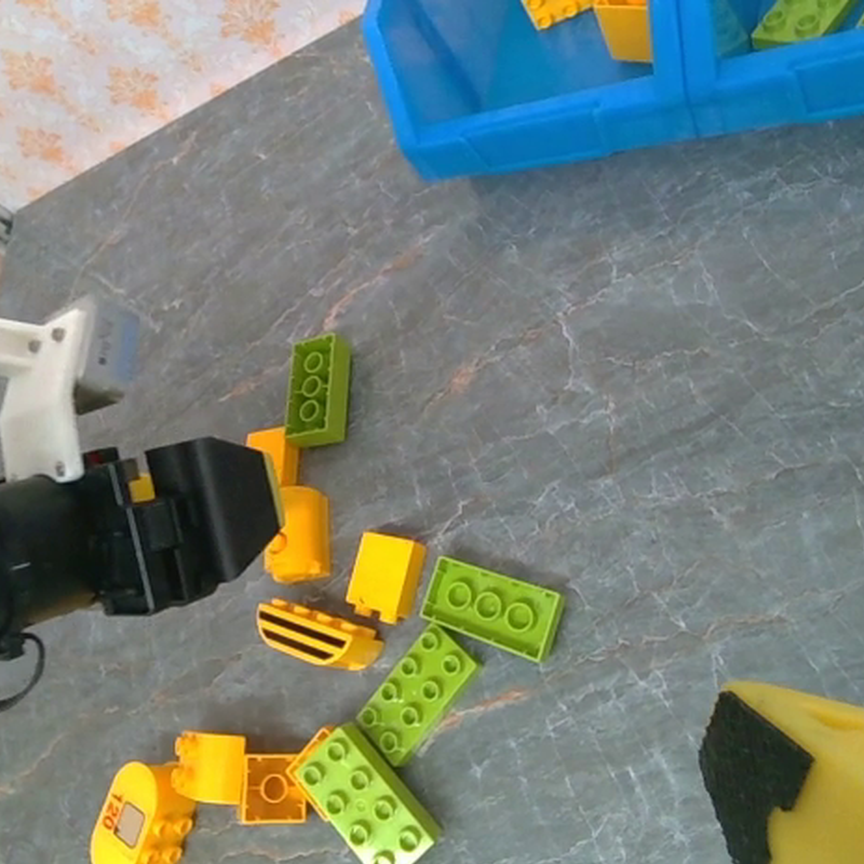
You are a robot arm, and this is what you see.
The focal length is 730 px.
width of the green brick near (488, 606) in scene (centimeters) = 3.2
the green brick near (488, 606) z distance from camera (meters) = 0.344
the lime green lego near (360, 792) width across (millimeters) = 35
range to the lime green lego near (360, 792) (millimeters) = 325
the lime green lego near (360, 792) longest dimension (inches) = 2.5
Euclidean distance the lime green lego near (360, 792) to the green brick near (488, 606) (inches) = 4.0
